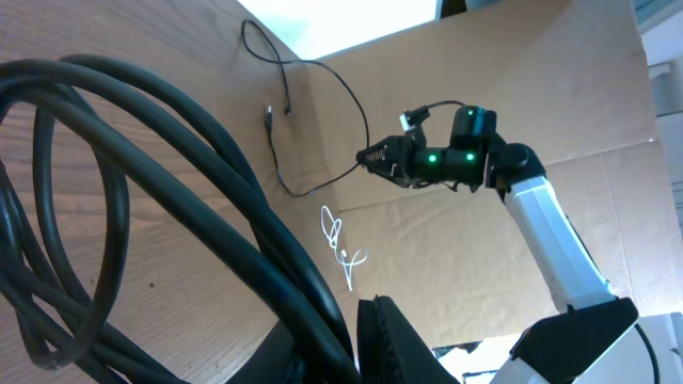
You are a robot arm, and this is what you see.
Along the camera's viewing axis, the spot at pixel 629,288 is 31.7 inches out.
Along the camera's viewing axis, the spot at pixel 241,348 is 15.3 inches out.
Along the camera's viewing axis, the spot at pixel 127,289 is 10.4 inches out.
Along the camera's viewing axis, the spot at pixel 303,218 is 26.7 inches out.
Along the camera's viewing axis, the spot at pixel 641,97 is 30.5 inches out.
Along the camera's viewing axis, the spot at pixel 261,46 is 26.3 inches out.
